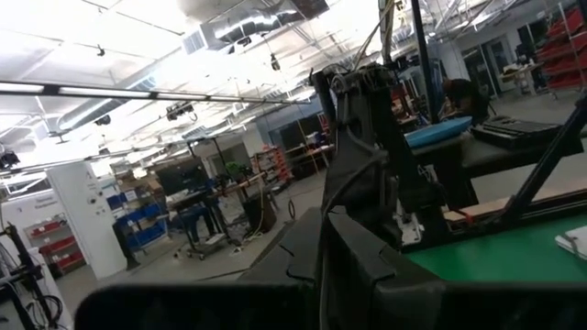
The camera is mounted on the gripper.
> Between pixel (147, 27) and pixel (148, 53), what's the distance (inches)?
19.7 inches.
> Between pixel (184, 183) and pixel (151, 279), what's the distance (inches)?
55.4 inches.
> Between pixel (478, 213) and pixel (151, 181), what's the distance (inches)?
215.1 inches.
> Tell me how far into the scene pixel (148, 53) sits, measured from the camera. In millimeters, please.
3729 millimeters.
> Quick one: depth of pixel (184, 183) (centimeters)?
416.7 centimeters.
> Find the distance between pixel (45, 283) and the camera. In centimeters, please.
255.1 centimeters.
